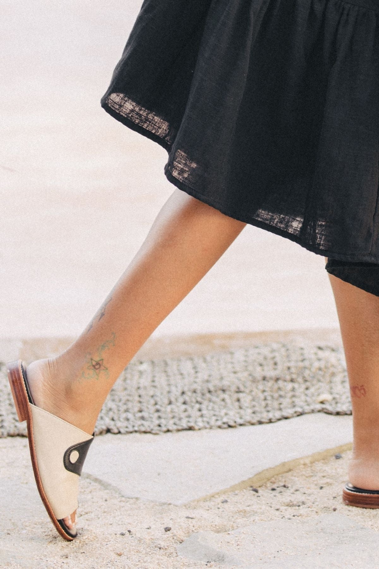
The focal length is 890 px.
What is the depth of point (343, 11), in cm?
116.3
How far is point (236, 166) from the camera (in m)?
1.165
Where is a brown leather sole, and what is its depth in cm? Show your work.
Location: (27, 416)
Opposite edges: (12, 361), (64, 539)
Size in the image = sqrt((64 - 12)^2 + (539 - 361)^2) = 185 px
Real size ≈ 25.5 cm
Depth = focal length * real size / size in the image = 890 * 25.5 / 185 = 122.7 cm
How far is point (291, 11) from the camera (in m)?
1.163
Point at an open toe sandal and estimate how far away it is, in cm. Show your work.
Location: (51, 452)
Opposite edges: (19, 359), (75, 535)
Size in the image = sqrt((75 - 19)^2 + (535 - 359)^2) = 185 px
Real size ≈ 25.0 cm
Depth = focal length * real size / size in the image = 890 * 25.0 / 185 = 120.3 cm
